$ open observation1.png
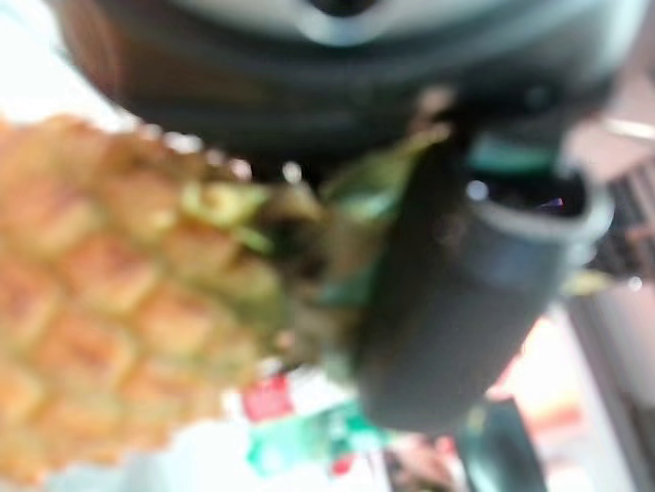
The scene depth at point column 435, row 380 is 6.1 cm.
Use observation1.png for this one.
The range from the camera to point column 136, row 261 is 6.4 cm.
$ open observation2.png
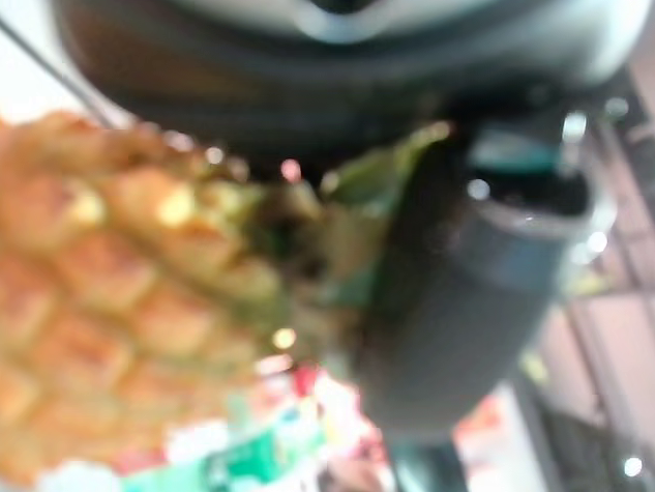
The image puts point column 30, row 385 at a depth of 6.5 cm.
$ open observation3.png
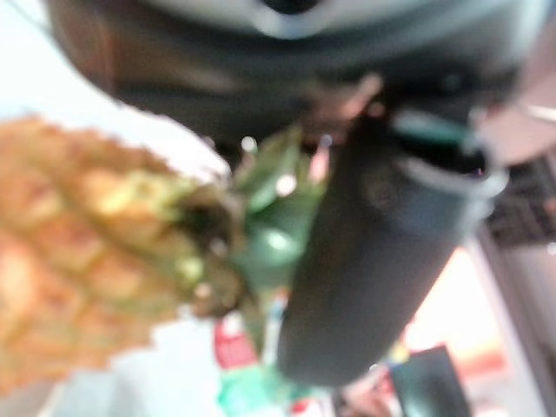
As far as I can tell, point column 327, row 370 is 5.9 cm from the camera.
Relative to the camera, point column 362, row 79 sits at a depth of 6.3 cm.
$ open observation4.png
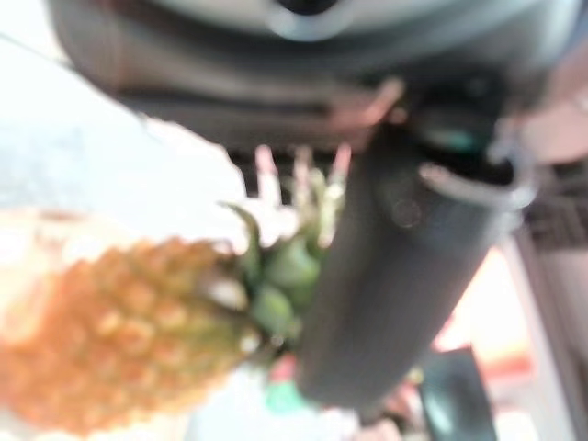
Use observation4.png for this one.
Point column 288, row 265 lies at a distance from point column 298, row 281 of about 0.8 cm.
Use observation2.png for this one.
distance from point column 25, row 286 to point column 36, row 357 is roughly 1.4 cm
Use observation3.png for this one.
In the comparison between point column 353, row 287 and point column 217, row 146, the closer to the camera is point column 353, row 287.
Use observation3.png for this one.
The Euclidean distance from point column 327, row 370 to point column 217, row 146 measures 8.1 cm.
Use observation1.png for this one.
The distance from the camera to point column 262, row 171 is 7.3 cm.
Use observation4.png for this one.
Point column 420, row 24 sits 4.1 cm from the camera.
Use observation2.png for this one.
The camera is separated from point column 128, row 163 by 6.8 cm.
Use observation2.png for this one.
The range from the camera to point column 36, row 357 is 6.4 cm.
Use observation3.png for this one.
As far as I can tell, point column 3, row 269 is 8.7 cm from the camera.
